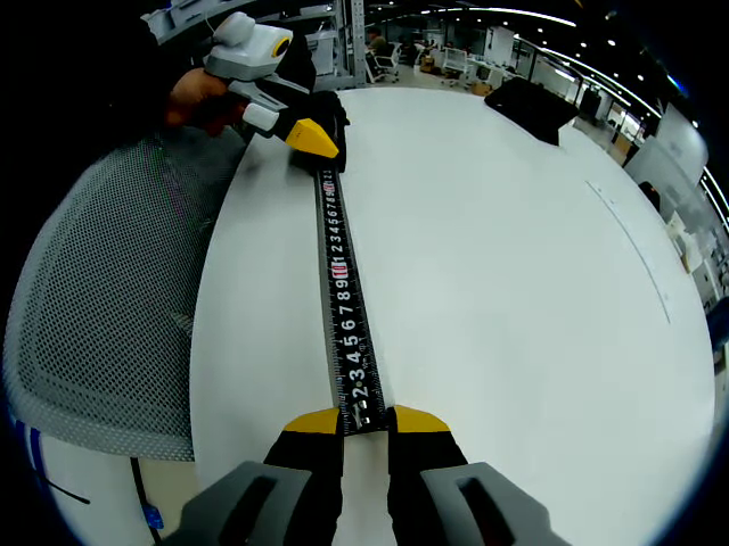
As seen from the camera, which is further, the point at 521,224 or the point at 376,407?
the point at 521,224

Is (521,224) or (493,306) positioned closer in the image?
(493,306)

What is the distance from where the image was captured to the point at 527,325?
139 millimetres

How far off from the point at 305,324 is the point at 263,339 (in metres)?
0.030

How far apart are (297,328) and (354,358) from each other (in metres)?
0.045

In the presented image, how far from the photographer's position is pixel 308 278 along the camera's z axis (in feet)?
0.538

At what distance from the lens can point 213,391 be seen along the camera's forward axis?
126 mm

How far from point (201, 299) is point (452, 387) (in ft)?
0.627

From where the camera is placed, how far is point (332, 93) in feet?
0.707

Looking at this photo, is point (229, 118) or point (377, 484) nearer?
point (377, 484)

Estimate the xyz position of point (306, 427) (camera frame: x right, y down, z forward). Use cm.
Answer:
(-2.3, 5.5, 8.2)

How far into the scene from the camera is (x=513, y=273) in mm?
159

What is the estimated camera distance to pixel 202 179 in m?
0.229

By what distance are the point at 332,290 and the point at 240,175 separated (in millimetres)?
211

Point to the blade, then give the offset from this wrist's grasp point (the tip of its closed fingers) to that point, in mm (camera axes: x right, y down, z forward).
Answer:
(343, 295), offset (-18, -58, 22)

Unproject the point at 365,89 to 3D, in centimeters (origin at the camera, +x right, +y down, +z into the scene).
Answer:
(-0.4, -55.0, 49.7)

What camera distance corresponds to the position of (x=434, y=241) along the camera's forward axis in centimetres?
17.5

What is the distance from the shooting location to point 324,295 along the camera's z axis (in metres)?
0.152
